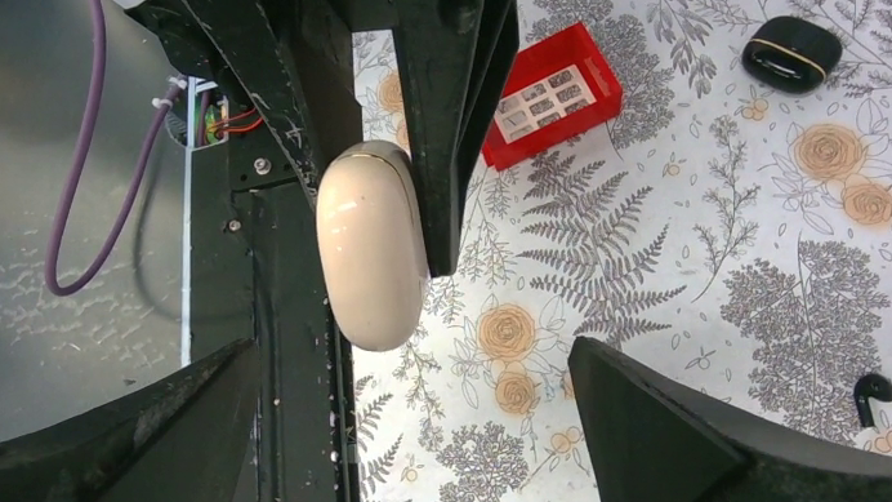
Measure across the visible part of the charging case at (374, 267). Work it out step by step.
True span ≈ 5.2 cm
Edges: (355, 146), (388, 348)
Apparent span = √((388 - 355)² + (348 - 146)²) = 205 px
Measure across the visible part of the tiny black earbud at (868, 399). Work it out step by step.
True span ≈ 2.4 cm
Edges: (858, 413), (885, 378)
Apparent span = √((885 - 858)² + (413 - 378)²) = 44 px
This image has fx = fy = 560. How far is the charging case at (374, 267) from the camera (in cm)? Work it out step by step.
Depth = focal length × true span / apparent span = 560 × 5.2 / 205 = 14.2 cm
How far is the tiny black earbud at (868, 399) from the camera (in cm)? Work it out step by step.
Depth = focal length × true span / apparent span = 560 × 2.4 / 44 = 30.5 cm
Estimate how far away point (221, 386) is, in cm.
12.0
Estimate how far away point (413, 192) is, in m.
0.143
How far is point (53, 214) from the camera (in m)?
0.523
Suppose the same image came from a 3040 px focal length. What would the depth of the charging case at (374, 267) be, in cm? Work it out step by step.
Depth = focal length × true span / apparent span = 3040 × 5.2 / 205 = 77.1 cm
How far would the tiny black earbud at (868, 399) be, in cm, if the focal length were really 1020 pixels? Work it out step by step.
Depth = focal length × true span / apparent span = 1020 × 2.4 / 44 = 55.6 cm
